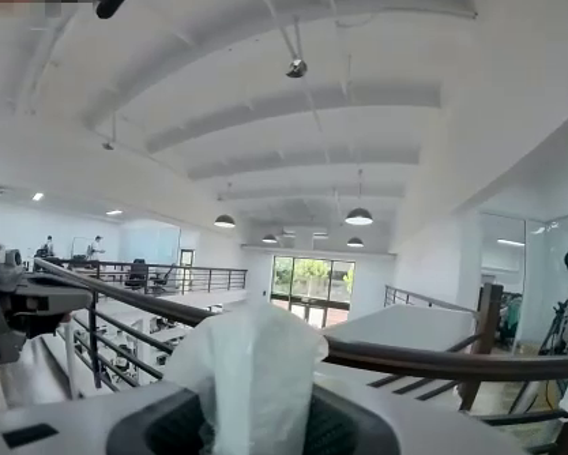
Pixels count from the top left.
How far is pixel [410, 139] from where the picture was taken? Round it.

~348 centimeters

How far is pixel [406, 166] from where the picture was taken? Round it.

~407 centimeters

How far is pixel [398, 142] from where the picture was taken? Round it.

~364 centimeters

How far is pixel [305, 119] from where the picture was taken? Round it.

~338 centimeters

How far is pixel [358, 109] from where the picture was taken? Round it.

~300 centimeters

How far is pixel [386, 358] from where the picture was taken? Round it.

~50 centimeters

